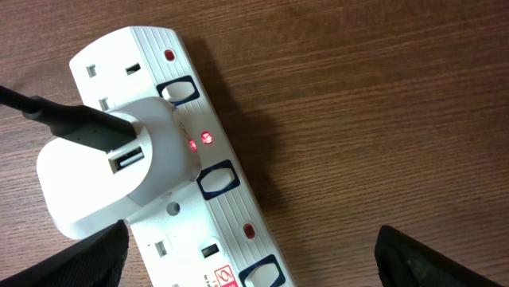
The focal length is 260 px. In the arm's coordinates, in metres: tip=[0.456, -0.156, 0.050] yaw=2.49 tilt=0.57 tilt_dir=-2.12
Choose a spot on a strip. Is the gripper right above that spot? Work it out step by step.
Strip: at (231, 215)
Going straight down, the gripper lands at: (257, 220)
Gap right in the image: about -0.013 m
Gap up in the image: about 0.002 m
Image right, in the arm's axes = (cos(yaw), sin(yaw)) = (cos(2.49), sin(2.49)) = (-0.795, 0.606)
Image up, in the arm's axes = (-sin(yaw), cos(yaw)) = (-0.606, -0.795)
Move = gap right * image right + gap up * image up = -0.013 * (-0.795, 0.606) + 0.002 * (-0.606, -0.795) = (0.009, -0.009) m
Goal = tip + move = (0.456, -0.156) + (0.009, -0.009) = (0.465, -0.165) m
Distance to move = sqrt(0.009^2 + (-0.009)^2) = 0.013 m
Lined up (within 0.02 m)? 0.013 < 0.02, so yes
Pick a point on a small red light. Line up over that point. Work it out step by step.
Small red light: at (207, 138)
Going straight down, the gripper lands at: (257, 220)
Gap right in the image: about -0.026 m
Gap up in the image: about 0.043 m
Image right, in the arm's axes = (cos(yaw), sin(yaw)) = (cos(2.49), sin(2.49)) = (-0.795, 0.606)
Image up, in the arm's axes = (-sin(yaw), cos(yaw)) = (-0.606, -0.795)
Move = gap right * image right + gap up * image up = -0.026 * (-0.795, 0.606) + 0.043 * (-0.606, -0.795) = (-0.005, -0.050) m
Goal = tip + move = (0.456, -0.156) + (-0.005, -0.050) = (0.451, -0.206) m
Distance to move = sqrt((-0.005)^2 + (-0.050)^2) = 0.050 m
Lined up already (within 0.02 m)? 0.050 >= 0.02, so no
